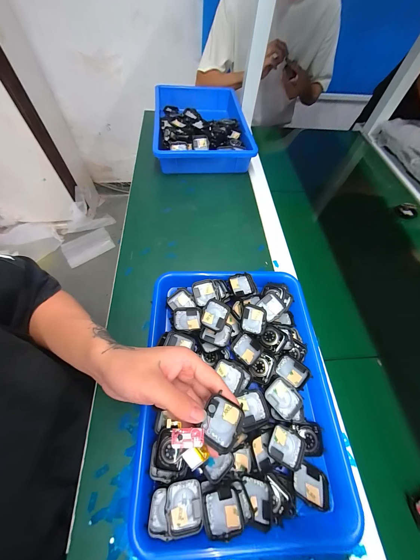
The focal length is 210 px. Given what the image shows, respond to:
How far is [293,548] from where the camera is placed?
0.21m

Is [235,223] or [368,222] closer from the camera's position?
[235,223]

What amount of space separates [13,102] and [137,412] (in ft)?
4.10

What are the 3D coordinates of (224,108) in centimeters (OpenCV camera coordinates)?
(4.7, -57.9, 71.3)

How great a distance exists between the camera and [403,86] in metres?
0.58

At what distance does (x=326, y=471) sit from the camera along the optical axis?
260 mm

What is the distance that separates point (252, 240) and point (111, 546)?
47.1 centimetres

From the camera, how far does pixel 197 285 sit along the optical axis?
343 mm

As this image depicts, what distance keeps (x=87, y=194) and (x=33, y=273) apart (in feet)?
4.44

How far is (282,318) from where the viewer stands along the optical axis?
35.6cm

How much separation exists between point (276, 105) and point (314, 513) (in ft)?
3.84

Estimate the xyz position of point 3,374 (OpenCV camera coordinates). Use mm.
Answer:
(-222, 102, 227)

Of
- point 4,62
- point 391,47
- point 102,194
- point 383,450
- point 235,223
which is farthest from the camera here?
point 102,194

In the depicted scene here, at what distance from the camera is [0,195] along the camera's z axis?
1.12 metres

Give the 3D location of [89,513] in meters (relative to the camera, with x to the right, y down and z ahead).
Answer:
(-0.136, 0.263, 0.238)

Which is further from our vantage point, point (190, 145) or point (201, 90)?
point (201, 90)

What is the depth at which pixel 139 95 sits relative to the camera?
101.1 centimetres

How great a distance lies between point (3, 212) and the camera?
120.3 cm

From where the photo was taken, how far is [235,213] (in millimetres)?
482

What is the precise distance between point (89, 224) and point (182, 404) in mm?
1434

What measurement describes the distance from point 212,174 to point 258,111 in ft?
2.03

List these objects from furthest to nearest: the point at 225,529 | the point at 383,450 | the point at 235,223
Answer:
the point at 235,223, the point at 383,450, the point at 225,529

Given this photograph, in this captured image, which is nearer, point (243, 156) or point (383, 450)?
point (383, 450)
